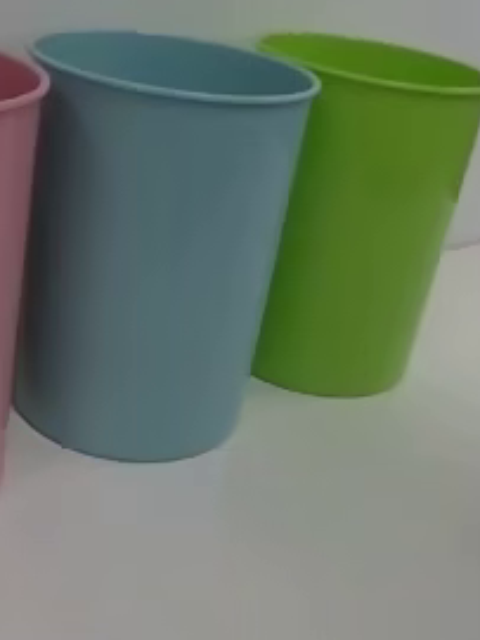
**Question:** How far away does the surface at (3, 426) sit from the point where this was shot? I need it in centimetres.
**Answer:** 49.5 cm

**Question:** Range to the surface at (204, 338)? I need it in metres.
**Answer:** 0.533 m

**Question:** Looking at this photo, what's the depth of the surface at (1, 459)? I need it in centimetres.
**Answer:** 50.4 cm

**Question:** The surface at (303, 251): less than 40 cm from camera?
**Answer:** No

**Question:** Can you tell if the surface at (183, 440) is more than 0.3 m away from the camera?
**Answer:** Yes

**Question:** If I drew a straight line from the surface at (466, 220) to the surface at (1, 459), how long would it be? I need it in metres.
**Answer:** 0.606 m

